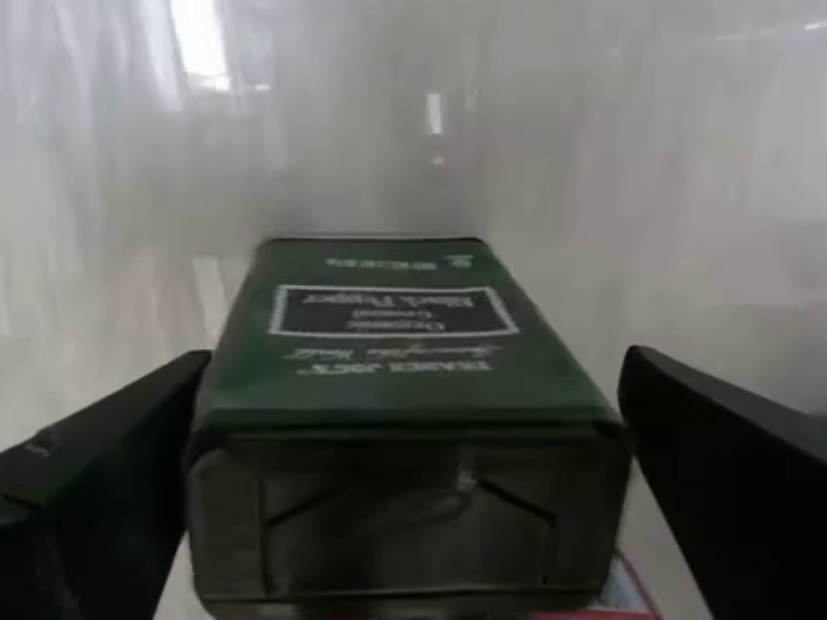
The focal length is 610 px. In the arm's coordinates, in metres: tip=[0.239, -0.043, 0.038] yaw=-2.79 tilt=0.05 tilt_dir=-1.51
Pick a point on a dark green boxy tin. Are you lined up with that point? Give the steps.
Dark green boxy tin: pixel (408, 457)
Going straight down, the gripper lands at: (431, 384)
Error right in the picture ≈ -0.007 m
Error up in the picture ≈ 0.007 m (as if seen from straight overhead; perspective puts the point's pixel below the landing spot)
Picture right, in the arm's axes = (cos(yaw), sin(yaw)) = (cos(-2.79), sin(-2.79)) = (-0.939, -0.344)
Picture up, in the arm's axes = (-sin(yaw), cos(yaw)) = (0.344, -0.939)
Move = error right × picture right + error up × picture up = -0.007 × (-0.939, -0.344) + 0.007 × (0.344, -0.939) = (0.009, -0.004) m
Goal = tip + move = (0.239, -0.043) + (0.009, -0.004) = (0.248, -0.047) m
Distance to move = √(0.009² + (-0.004)²) = 0.010 m
Lined up (within 0.02 m)? 0.010 < 0.02, so yes
